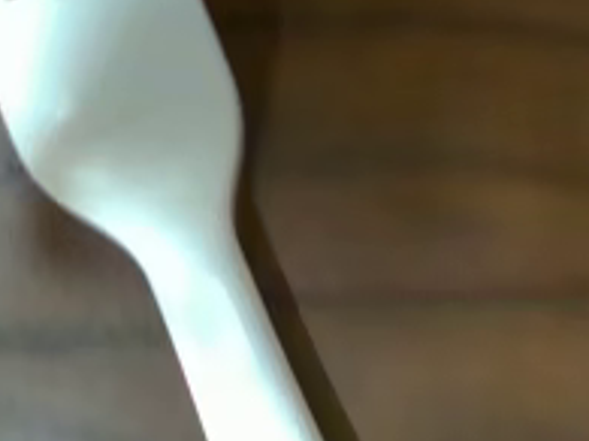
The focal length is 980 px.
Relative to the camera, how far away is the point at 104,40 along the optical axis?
10.5cm

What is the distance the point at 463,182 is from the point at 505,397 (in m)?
0.03

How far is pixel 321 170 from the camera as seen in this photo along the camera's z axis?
0.12 m

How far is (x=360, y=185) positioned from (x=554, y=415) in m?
0.04

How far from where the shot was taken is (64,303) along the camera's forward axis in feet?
0.42

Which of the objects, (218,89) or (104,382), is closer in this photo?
(218,89)

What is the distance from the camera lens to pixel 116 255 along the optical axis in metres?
0.12

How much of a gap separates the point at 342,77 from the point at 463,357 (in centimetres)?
4.0

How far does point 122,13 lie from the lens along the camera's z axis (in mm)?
105

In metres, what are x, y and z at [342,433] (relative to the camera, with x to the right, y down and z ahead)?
(0.006, 0.029, 0.134)

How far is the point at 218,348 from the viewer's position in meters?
0.13

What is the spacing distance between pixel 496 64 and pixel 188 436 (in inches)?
2.51

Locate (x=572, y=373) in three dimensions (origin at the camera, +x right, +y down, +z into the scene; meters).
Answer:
(0.035, 0.019, 0.130)

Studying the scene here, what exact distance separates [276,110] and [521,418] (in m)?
0.05

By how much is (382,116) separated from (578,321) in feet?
0.12

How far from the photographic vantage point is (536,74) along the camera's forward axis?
0.381 ft

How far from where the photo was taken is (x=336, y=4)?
11.3cm

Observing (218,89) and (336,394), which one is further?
(336,394)

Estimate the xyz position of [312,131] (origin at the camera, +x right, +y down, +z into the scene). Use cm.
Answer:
(0.2, -1.1, 11.9)

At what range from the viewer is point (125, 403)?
13.3 cm
